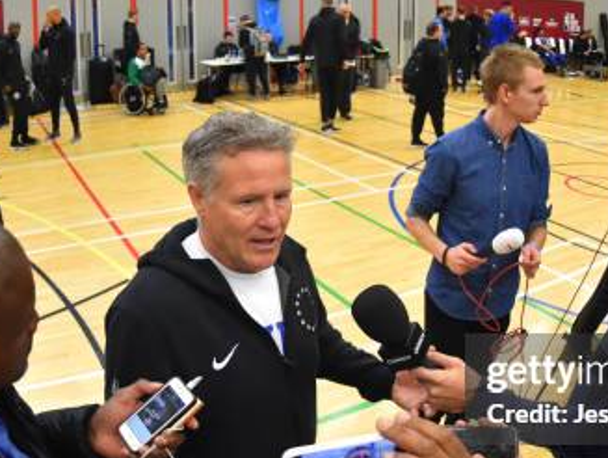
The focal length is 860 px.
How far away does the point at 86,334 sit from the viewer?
7.00 m

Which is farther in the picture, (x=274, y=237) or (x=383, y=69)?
(x=383, y=69)

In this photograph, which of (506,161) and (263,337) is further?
(506,161)

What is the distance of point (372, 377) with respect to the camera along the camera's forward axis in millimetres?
2790

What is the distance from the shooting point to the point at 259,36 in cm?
1958

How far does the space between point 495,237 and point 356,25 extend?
42.7ft

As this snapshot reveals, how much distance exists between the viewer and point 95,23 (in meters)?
19.2

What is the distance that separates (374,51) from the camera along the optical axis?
2085 cm

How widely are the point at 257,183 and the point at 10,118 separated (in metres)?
15.9

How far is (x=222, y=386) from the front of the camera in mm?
2366

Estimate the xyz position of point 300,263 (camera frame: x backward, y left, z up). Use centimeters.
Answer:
(-275, 1, -11)

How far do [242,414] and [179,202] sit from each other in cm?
889

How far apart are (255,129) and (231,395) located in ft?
2.48

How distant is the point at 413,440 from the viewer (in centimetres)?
172

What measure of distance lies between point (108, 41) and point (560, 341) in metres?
17.2

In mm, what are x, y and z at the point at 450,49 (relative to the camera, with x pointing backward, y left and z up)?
(-20041, -3469, 4225)

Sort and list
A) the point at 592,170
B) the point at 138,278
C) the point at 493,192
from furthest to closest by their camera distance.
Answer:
the point at 592,170 → the point at 493,192 → the point at 138,278

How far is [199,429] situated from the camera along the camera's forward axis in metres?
2.38

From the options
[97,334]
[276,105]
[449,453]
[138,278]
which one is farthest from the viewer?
[276,105]

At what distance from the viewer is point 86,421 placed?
2.31m

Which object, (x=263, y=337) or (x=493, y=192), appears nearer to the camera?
(x=263, y=337)

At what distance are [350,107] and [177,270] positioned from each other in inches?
578

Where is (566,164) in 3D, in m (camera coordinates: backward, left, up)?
(-13.24, -4.13, 1.01)
